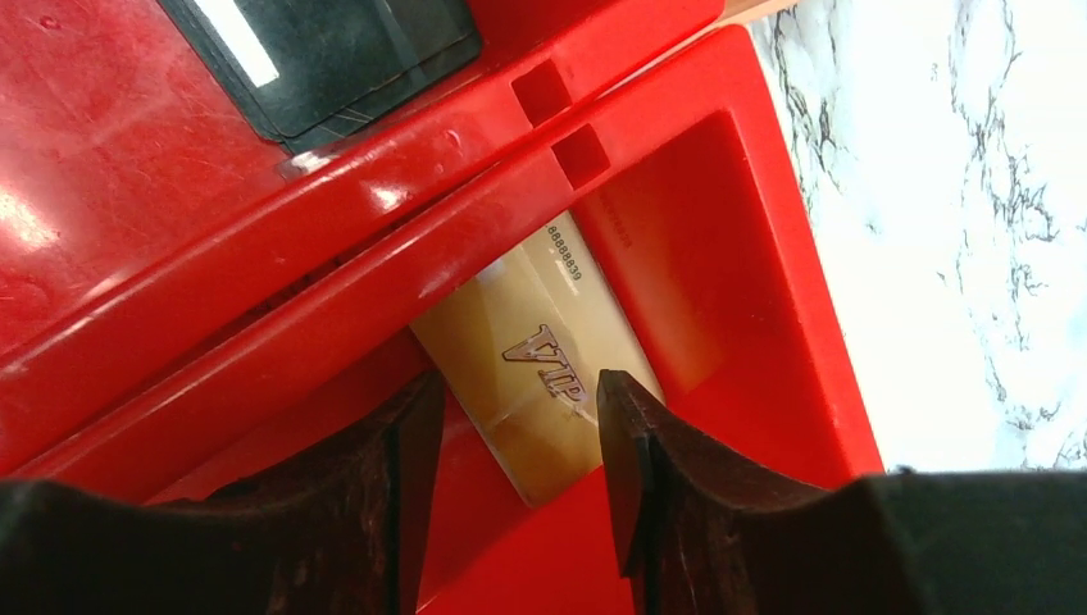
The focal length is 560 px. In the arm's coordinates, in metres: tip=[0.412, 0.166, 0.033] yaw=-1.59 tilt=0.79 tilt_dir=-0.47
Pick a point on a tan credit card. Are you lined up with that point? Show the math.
Tan credit card: at (522, 336)
Spot straight below the gripper: (507, 369)
Gap right in the image ≈ 0.005 m
Gap up in the image ≈ 0.009 m
Image right, in the arm's axes = (cos(yaw), sin(yaw)) = (cos(-1.59), sin(-1.59)) = (-0.019, -1.000)
Image up, in the arm's axes = (-sin(yaw), cos(yaw)) = (1.000, -0.019)
Move = gap right × image right + gap up × image up = 0.005 × (-0.019, -1.000) + 0.009 × (1.000, -0.019) = (0.009, -0.005) m
New position = tip + move = (0.412, 0.166) + (0.009, -0.005) = (0.421, 0.161) m
Distance to move = √(0.009² + (-0.005)²) = 0.010 m
Lined up (within 0.02 m)? 0.010 < 0.02, so yes
